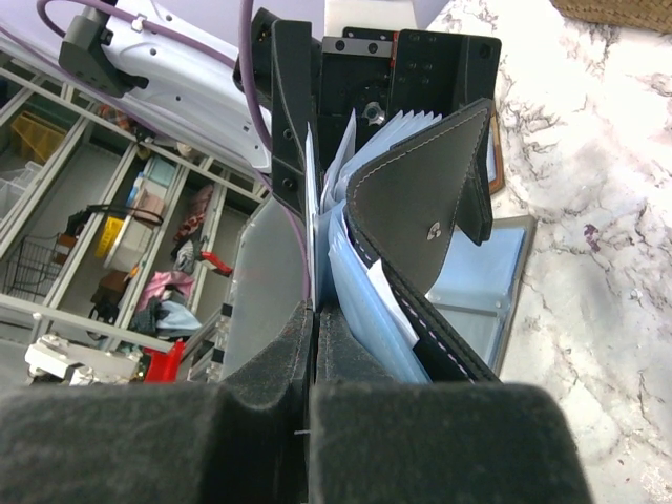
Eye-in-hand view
Find the distance between the surface at x=48, y=421 and the camera. I need it in centimeters. Answer in JSON.
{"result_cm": 3.2}
camera to the surface at x=140, y=163 distance pls
I need it in centimeters. Answer in JSON.
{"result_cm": 270.9}
Is it the surface at x=18, y=326 or the surface at x=49, y=44 that's farther from the camera? Answer in JSON.
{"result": "surface at x=18, y=326"}
depth check: the surface at x=469, y=43 vs the surface at x=582, y=250, which is farther
Answer in JSON.
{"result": "surface at x=582, y=250"}
